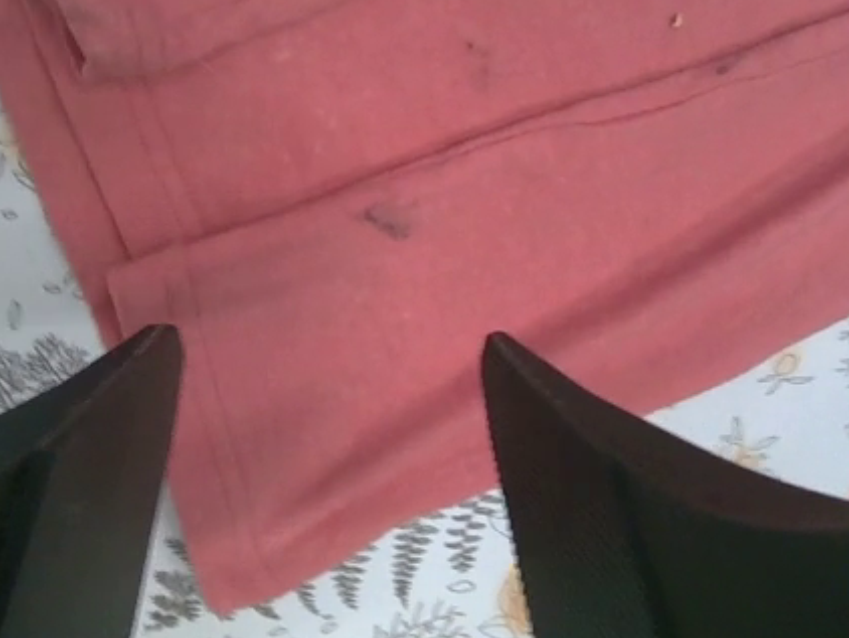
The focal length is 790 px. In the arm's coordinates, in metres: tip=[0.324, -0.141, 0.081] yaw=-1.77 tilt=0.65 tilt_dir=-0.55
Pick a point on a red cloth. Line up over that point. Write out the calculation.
Red cloth: pixel (391, 59)
Where the gripper would land: (265, 252)
Offset right in the image ≈ 0.033 m
Offset up in the image ≈ 0.050 m
Image right, in the arm's axes = (cos(yaw), sin(yaw)) = (cos(-1.77), sin(-1.77)) = (-0.198, -0.980)
Image up, in the arm's axes = (-sin(yaw), cos(yaw)) = (0.980, -0.198)
Move = offset right × image right + offset up × image up = 0.033 × (-0.198, -0.980) + 0.050 × (0.980, -0.198) = (0.042, -0.042) m
Target = tip + move = (0.324, -0.141) + (0.042, -0.042) = (0.366, -0.183) m
Length of the move = √(0.042² + (-0.042)²) = 0.059 m
Lined up before the move (within 0.02 m)? 0.059 ≥ 0.02, so no
